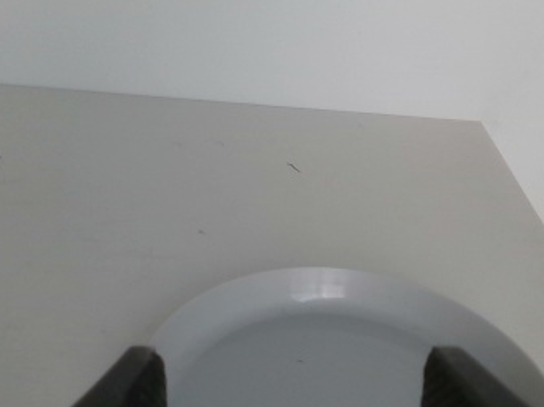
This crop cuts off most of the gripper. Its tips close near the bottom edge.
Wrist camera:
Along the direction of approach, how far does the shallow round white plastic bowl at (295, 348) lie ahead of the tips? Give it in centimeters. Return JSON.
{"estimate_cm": 21.4}

